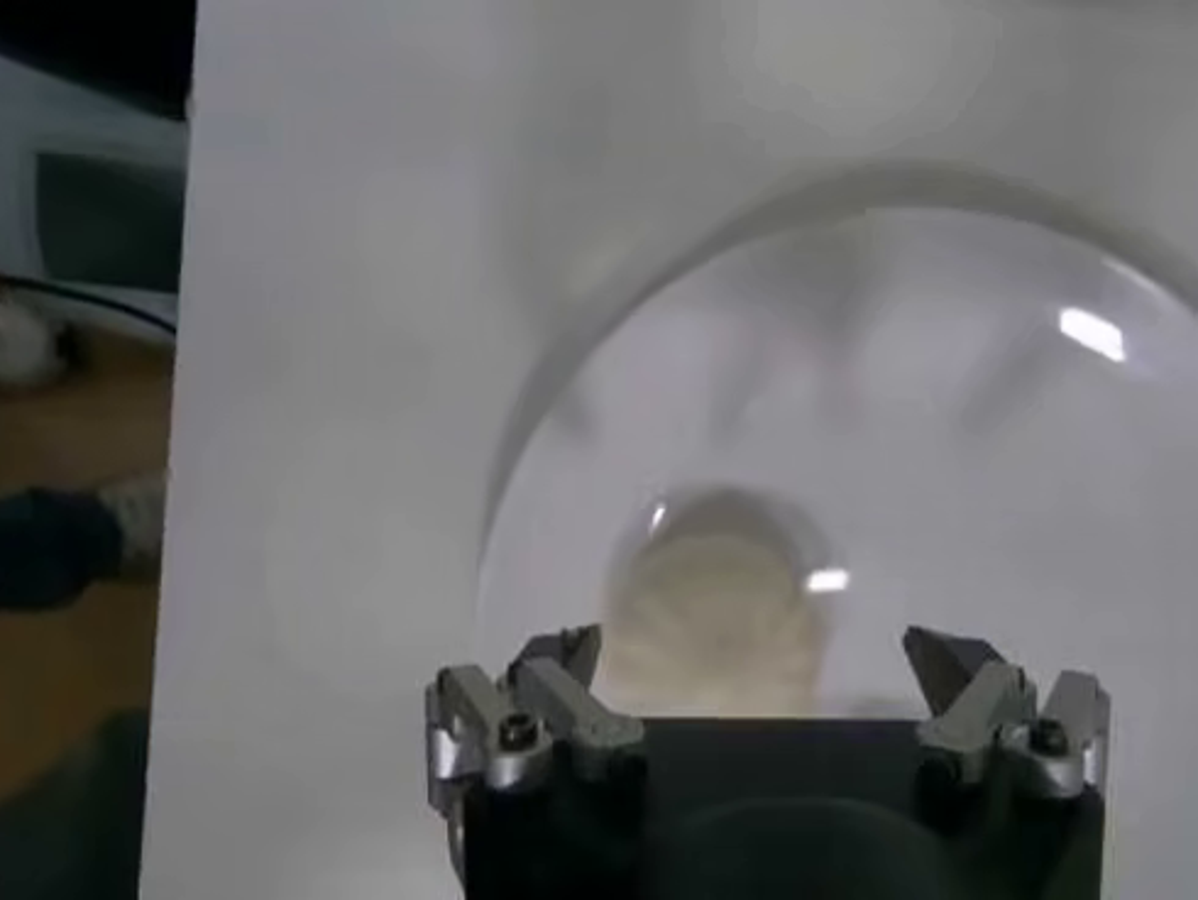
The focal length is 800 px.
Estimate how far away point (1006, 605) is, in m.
0.31
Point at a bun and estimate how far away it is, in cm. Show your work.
Pixel: (707, 600)
Edge pixels: (605, 624), (825, 624)
Apparent size = 825 - 605 = 220 px
Physical size ≈ 8.5 cm
Depth = focal length · physical size / apparent size = 800 · 8.5 / 220 = 30.9 cm
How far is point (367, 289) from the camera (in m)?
0.30
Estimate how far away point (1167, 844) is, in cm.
32.0
